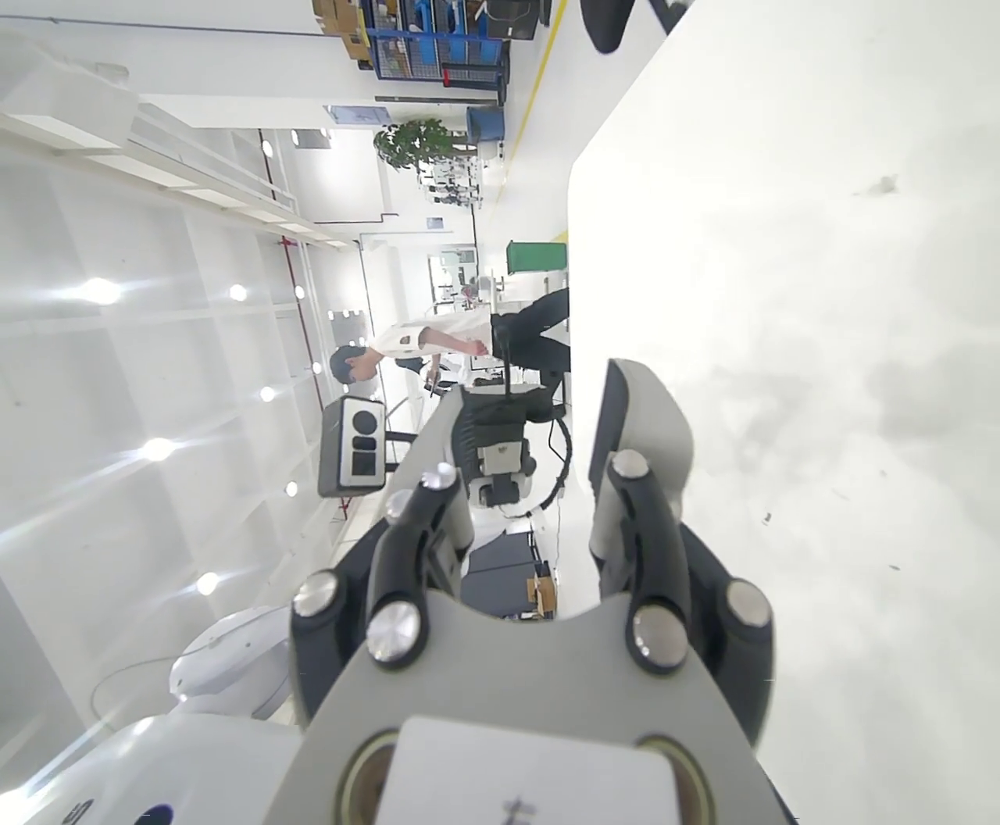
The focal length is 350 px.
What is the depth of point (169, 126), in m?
4.041
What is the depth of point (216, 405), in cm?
421.3
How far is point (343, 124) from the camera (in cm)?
444.5
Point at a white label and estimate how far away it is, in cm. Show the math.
Pixel: (453, 772)
Edges: (391, 771), (671, 771)
Size in the image = 671 − 391 = 280 px
True size ≈ 3.5 cm
Depth = focal length × true size ÷ size in the image = 350 × 3.5 ÷ 280 = 4.4 cm
